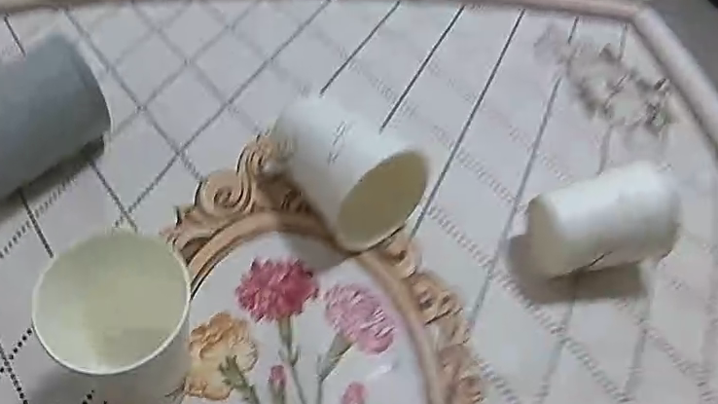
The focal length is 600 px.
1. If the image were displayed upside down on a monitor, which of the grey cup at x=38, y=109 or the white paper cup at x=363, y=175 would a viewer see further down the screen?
The grey cup.
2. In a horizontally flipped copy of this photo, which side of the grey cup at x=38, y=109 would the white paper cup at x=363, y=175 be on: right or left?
Left.
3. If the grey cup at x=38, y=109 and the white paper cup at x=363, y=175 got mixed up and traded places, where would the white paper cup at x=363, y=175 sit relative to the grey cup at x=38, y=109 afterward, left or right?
Left.
